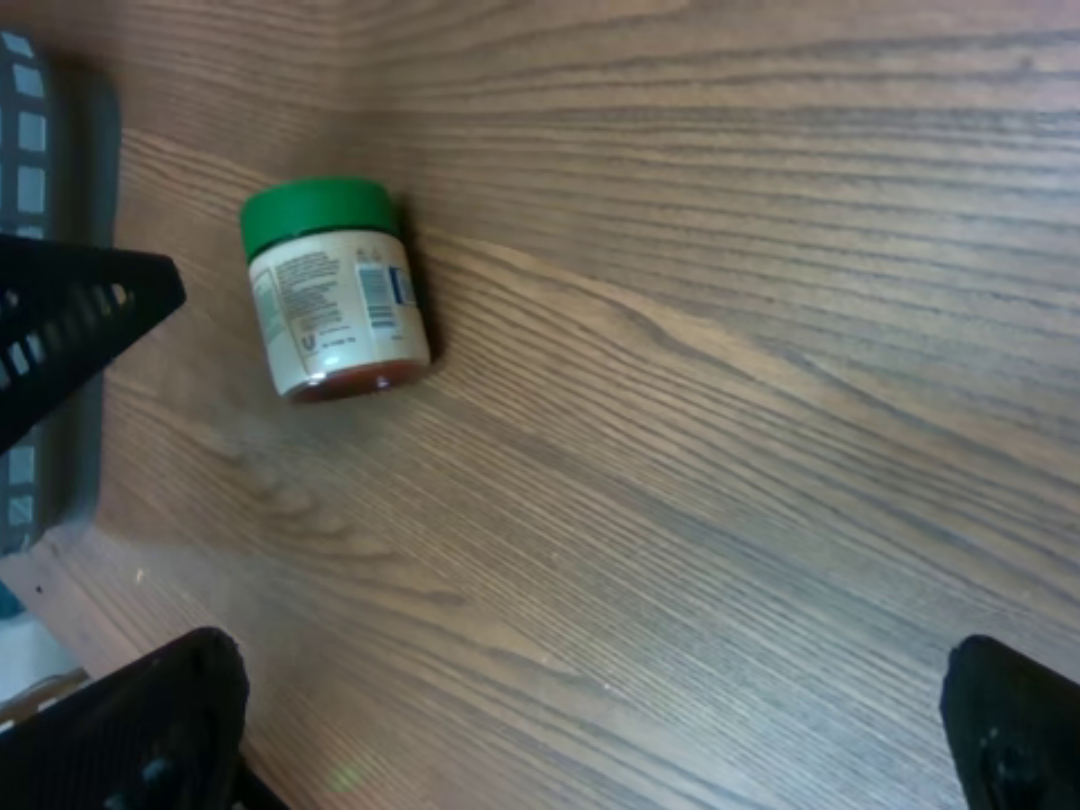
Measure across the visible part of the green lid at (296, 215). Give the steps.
Real size ≈ 6.2 cm
Endpoints: (242, 224), (389, 201)
Apparent size = sqrt((389 - 242)^2 + (224 - 201)^2) = 149 px
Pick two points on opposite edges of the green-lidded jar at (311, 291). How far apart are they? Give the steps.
Real size ≈ 6.4 cm
Endpoints: (257, 304), (409, 269)
Apparent size = sqrt((409 - 257)^2 + (304 - 269)^2) = 156 px
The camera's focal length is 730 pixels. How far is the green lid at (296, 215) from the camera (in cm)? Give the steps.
Distance from the camera = focal length * real size / apparent size = 730 * 6.2 / 149 = 30.4 cm
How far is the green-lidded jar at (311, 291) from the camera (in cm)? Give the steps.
Distance from the camera = focal length * real size / apparent size = 730 * 6.4 / 156 = 29.9 cm
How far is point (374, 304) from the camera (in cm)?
30.1
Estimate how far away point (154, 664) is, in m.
0.079
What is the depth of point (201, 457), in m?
0.461
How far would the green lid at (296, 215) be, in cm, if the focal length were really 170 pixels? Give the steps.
Distance from the camera = focal length * real size / apparent size = 170 * 6.2 / 149 = 7.1 cm
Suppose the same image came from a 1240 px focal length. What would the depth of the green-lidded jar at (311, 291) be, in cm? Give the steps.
Distance from the camera = focal length * real size / apparent size = 1240 * 6.4 / 156 = 50.9 cm
